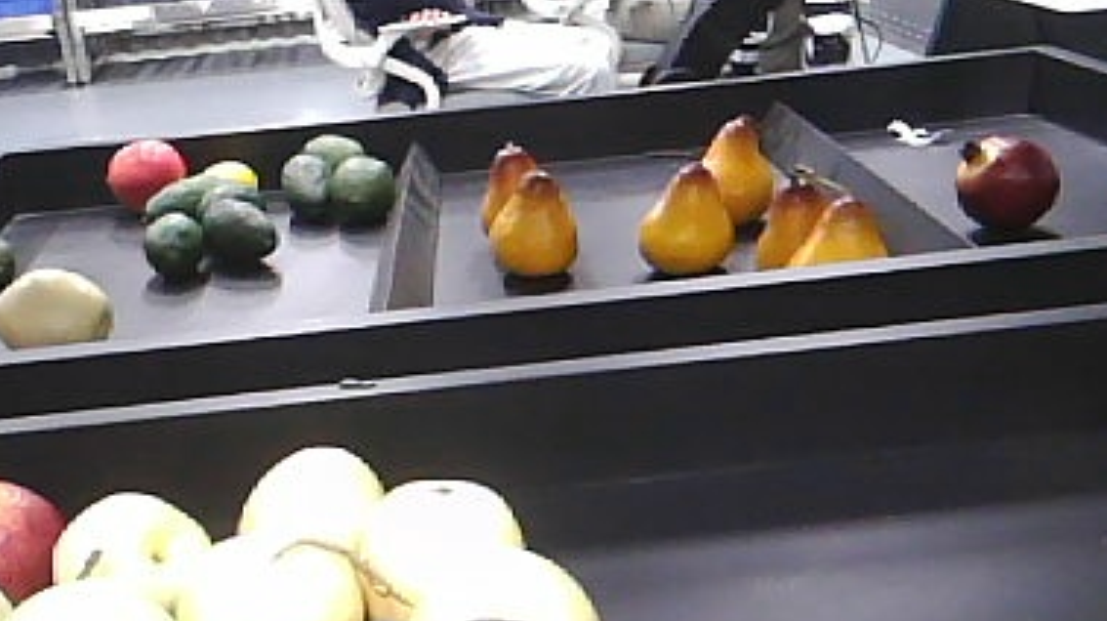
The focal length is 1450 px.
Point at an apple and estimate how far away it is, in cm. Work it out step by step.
Position in the image: (1005, 177)
Edges: (956, 183), (1058, 183)
Size in pixels = 1058 - 956 = 102 px
Physical size ≈ 7.9 cm
Depth = focal length * physical size / size in pixels = 1450 * 7.9 / 102 = 112.3 cm
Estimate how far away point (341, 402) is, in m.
0.820
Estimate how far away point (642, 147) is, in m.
1.599
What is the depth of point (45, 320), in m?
1.077
